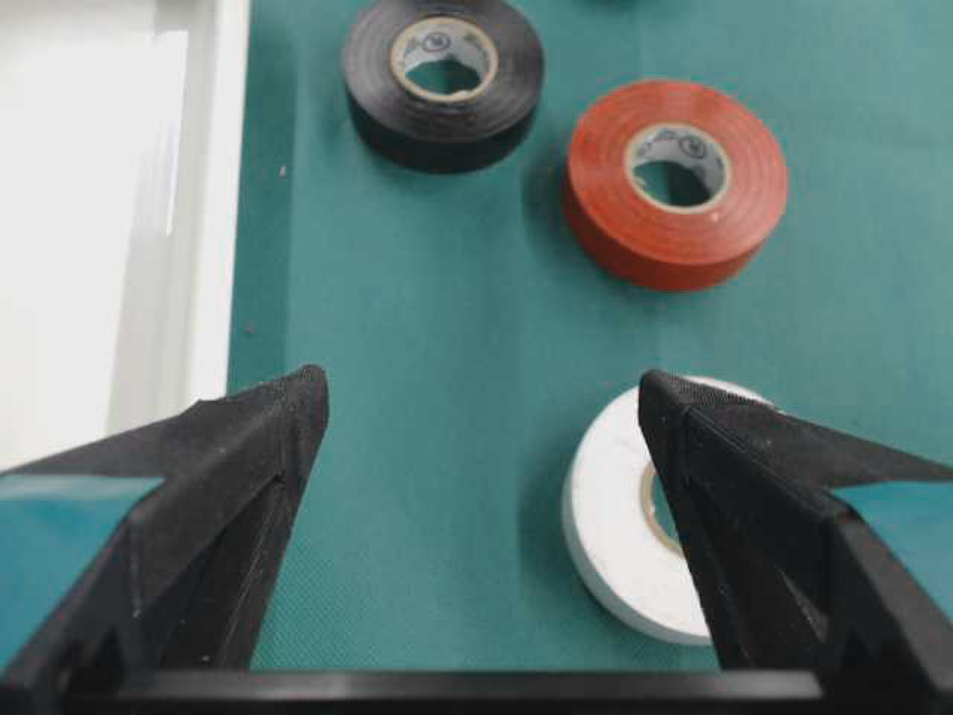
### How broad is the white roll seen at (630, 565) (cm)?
2.5 centimeters

